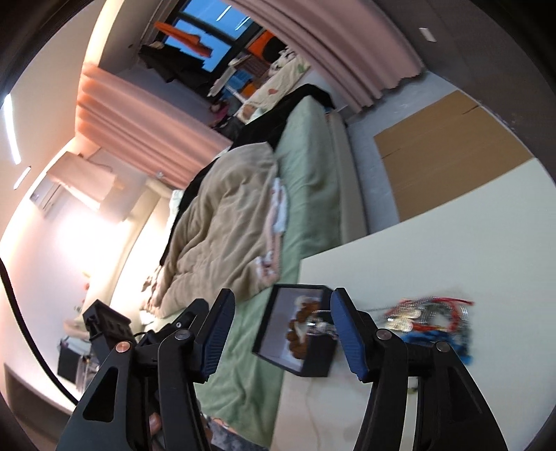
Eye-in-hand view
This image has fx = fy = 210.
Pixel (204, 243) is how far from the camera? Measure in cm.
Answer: Approx. 76.2 cm
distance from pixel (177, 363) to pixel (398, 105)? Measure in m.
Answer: Approx. 1.546 m
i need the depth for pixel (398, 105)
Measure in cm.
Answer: Approx. 102.9 cm
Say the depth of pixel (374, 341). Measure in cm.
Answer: Approx. 7.3 cm
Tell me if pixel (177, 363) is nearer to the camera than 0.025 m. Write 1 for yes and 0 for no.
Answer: 0
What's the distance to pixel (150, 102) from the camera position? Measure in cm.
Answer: Approx. 133.9 cm
